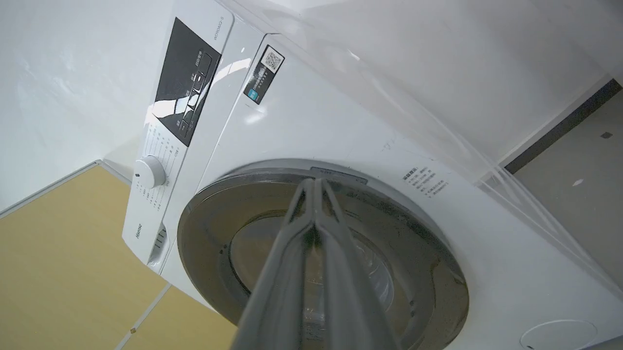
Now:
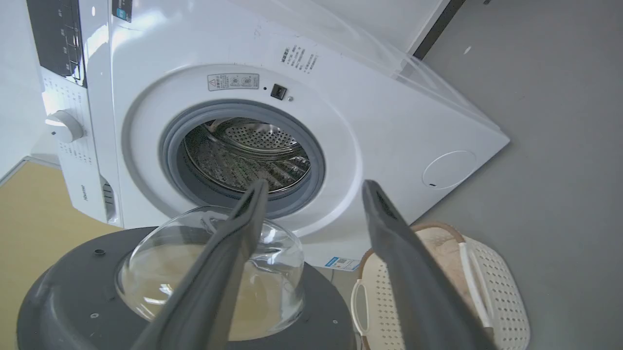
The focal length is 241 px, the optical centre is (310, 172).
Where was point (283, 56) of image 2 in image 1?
[406, 174]
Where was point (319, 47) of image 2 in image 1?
[453, 176]
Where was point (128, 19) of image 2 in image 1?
[257, 101]
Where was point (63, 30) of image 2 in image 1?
[188, 92]
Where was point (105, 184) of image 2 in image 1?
[162, 230]
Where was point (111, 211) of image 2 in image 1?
[155, 255]
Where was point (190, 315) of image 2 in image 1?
on the gripper
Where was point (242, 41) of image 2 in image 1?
[367, 149]
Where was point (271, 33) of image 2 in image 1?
[404, 150]
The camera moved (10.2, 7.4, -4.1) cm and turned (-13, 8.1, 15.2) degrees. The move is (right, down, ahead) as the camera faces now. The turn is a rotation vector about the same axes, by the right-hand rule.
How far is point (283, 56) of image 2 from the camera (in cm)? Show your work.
In image 1: (406, 174)
Lens distortion: small
Without the rotation = (406, 174) rotated by (13, -8.1, -15.2) degrees = (361, 99)
Parallax in x = 361 - 283 = 78 px
Pixels from centre = 361 - 310 = 51 px
Depth = (focal length × move right - pixels from centre × move ahead) / parallax = (241 × 10.2 - 51 × (-4.1)) / 78 = (2458.2 - (-209.1)) / 78 = 2667.3 / 78 = 34.2 cm
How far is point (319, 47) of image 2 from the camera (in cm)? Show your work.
In image 1: (453, 176)
Lens distortion: small
Without the rotation = (453, 176) rotated by (13, -8.1, -15.2) degrees = (404, 90)
Parallax in x = 404 - 319 = 85 px
Pixels from centre = 404 - 310 = 94 px
Depth = (focal length × move right - pixels from centre × move ahead) / parallax = (241 × 10.2 - 94 × (-4.1)) / 85 = (2458.2 - (-385.4)) / 85 = 2843.6 / 85 = 33.5 cm
